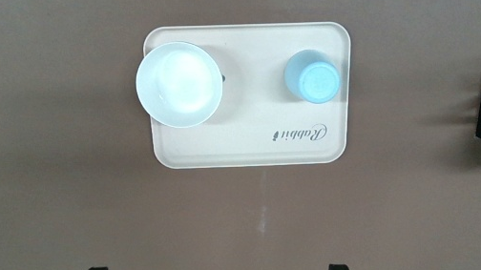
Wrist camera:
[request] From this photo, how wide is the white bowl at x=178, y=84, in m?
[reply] About 0.120 m.
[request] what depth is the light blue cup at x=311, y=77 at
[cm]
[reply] 47.7 cm.
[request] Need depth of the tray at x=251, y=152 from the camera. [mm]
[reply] Looks like 600 mm.
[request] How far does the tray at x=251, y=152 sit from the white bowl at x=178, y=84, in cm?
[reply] It comes to 15.8 cm.
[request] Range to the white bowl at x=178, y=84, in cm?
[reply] 54.7 cm, roughly.
